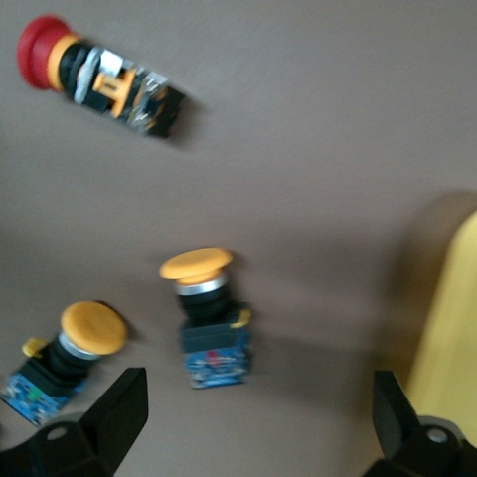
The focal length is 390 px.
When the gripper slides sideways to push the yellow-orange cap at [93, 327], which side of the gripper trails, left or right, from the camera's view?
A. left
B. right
B
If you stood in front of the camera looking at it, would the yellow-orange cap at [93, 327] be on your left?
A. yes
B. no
B
